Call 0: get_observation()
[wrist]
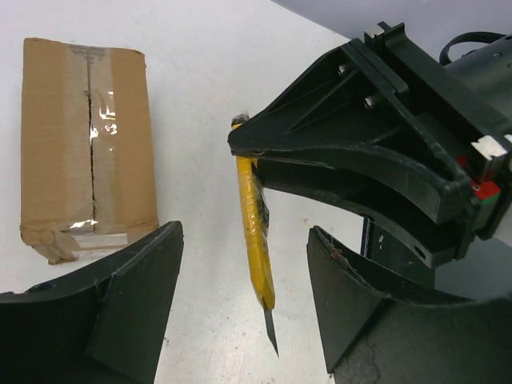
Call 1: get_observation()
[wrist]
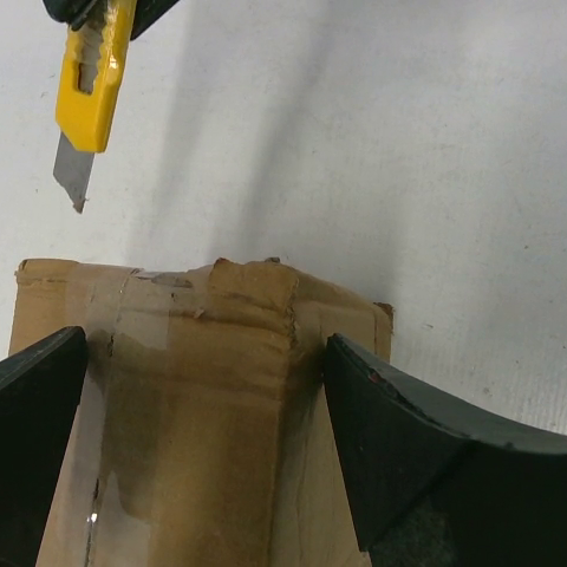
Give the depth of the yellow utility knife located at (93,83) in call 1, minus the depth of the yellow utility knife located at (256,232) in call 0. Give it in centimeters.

-2.6 cm

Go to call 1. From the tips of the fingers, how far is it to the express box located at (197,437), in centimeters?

About 3.4 cm

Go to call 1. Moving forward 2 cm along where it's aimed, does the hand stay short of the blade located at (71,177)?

Yes

